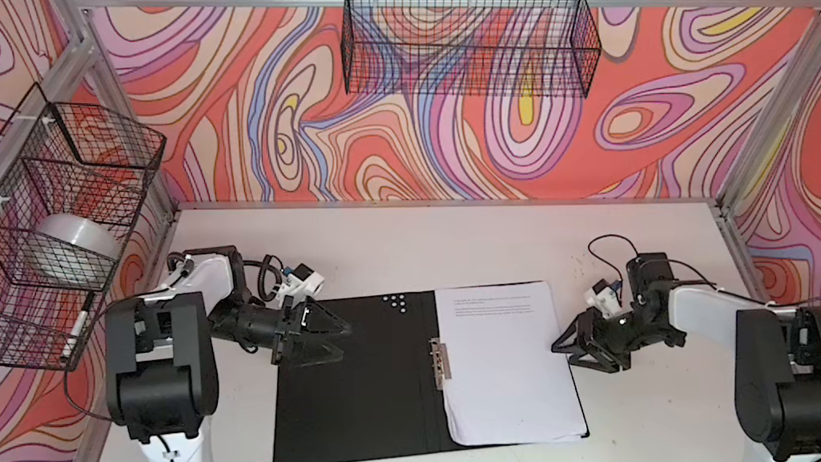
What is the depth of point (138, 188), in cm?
81.7
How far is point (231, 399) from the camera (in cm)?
95.1
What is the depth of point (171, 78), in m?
1.039
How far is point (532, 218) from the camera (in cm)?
125.8
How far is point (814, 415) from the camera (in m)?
0.535
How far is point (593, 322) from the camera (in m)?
0.907
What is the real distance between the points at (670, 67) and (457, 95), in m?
0.388
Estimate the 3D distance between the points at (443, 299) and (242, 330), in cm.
39.0
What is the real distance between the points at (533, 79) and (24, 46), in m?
0.797
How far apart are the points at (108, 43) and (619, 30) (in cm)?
87.0
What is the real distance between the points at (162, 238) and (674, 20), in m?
1.068
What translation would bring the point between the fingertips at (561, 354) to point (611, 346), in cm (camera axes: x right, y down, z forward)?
5.5, -2.8, -9.2
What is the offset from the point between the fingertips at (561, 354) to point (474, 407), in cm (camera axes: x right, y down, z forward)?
-15.2, 7.5, -5.7
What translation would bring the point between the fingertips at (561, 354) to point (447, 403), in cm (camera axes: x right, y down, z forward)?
-19.6, 7.0, -5.2
